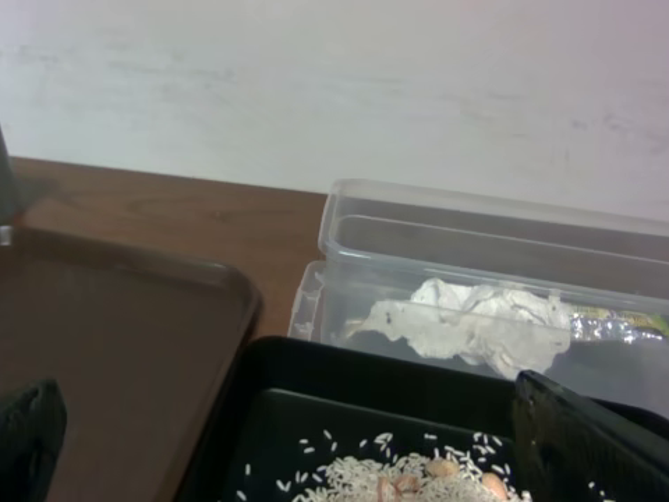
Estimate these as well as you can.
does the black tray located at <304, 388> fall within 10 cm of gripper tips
No
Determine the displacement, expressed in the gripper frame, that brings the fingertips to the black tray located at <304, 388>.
1.7 cm right, 14.5 cm down, 17.2 cm forward
